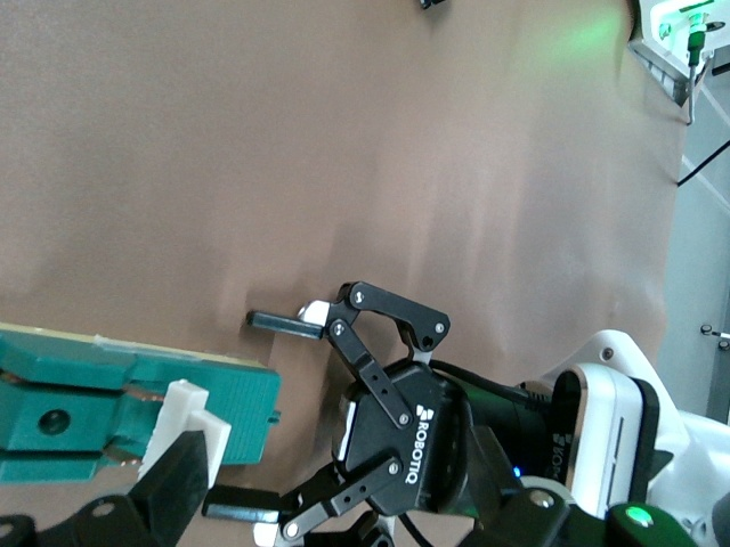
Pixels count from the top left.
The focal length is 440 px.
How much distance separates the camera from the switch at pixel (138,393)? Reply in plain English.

I'd estimate 17.2cm.

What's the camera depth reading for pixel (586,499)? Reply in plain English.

17.1cm from the camera.

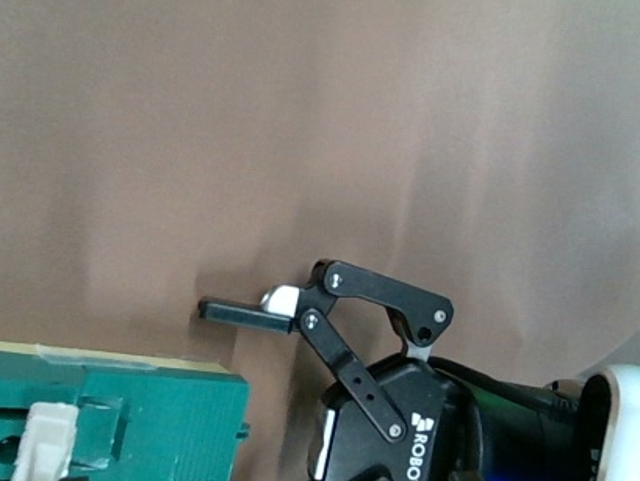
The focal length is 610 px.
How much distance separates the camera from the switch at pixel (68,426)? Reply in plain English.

I'd estimate 16.2cm.

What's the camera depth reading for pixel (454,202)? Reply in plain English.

34.7cm from the camera.

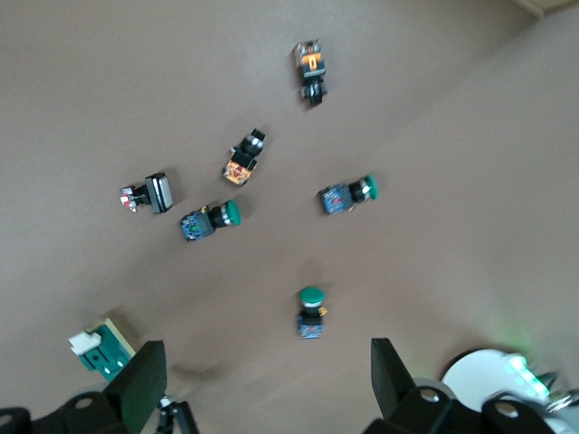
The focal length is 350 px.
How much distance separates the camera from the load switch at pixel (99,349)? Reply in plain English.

I'd estimate 49.2cm.

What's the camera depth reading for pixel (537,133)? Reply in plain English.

54.1cm from the camera.

